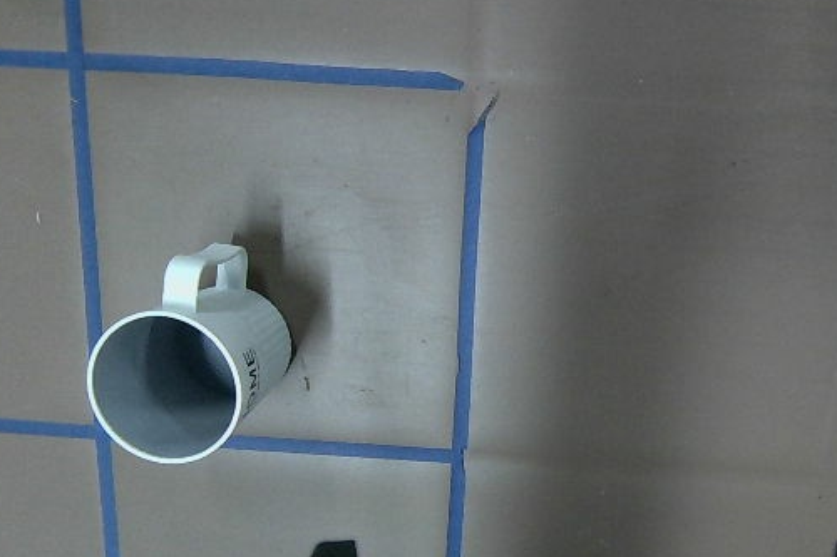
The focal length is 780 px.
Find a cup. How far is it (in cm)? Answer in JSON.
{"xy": [178, 372], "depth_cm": 49.0}
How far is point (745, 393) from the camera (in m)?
0.50
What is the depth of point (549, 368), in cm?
50.3
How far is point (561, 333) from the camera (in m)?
0.50
